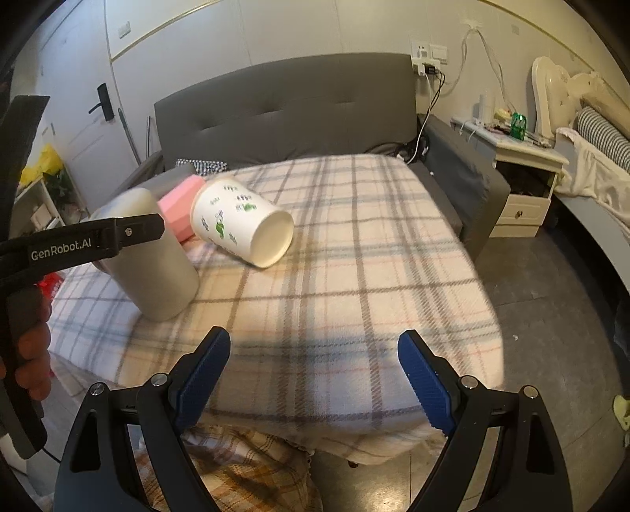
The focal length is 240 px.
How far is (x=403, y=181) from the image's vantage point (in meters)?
0.304

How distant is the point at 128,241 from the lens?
0.119 meters

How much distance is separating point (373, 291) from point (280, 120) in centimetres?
89.8

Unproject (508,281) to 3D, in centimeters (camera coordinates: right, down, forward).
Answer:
(75.5, 6.5, 72.9)

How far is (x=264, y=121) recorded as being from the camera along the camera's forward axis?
0.838m

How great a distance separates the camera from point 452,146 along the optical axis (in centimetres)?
59.4

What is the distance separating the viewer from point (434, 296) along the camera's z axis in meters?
0.169

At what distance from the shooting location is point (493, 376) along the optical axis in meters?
0.117

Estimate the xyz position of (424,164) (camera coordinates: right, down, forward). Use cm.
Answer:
(42.0, -38.4, 80.8)

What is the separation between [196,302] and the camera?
0.193m

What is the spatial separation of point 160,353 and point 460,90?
51.76 inches

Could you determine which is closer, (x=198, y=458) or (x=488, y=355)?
(x=488, y=355)

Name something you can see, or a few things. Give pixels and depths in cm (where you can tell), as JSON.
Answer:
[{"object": "plaid-covered table", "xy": [354, 256], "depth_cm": 21.1}, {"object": "nightstand", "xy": [524, 185]}]

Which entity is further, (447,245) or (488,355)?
(447,245)

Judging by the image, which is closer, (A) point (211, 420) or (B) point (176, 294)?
(A) point (211, 420)

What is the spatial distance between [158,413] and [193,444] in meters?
0.310

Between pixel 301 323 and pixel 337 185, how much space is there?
209mm

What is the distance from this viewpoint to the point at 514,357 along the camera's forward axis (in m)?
0.529
